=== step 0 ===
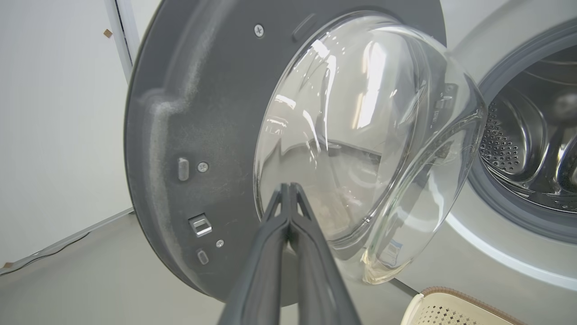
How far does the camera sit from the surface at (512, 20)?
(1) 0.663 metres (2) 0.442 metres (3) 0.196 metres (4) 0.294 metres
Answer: 4
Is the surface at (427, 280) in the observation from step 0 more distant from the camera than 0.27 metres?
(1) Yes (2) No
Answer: 1
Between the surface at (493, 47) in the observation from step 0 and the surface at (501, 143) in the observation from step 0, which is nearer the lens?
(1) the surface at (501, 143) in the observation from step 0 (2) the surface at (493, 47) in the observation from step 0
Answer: 2
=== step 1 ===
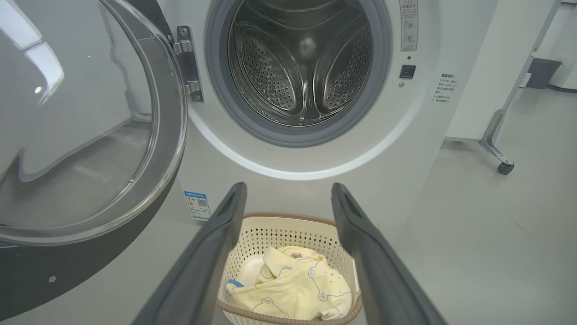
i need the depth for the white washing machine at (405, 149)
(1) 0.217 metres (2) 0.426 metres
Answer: 2
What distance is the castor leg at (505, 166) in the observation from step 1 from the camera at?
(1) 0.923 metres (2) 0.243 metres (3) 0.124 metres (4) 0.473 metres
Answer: 1
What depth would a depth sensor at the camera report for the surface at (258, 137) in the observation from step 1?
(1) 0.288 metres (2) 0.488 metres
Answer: 2
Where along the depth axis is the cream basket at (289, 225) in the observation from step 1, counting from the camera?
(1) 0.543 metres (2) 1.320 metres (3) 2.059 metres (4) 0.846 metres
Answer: 1
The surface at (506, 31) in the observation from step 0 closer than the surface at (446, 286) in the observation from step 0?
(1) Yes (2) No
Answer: 1
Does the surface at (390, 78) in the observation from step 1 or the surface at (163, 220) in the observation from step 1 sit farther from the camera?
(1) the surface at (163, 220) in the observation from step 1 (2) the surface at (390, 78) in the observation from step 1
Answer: 1
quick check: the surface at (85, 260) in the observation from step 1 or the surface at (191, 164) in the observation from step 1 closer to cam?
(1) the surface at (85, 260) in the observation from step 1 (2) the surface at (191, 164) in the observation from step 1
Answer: 1
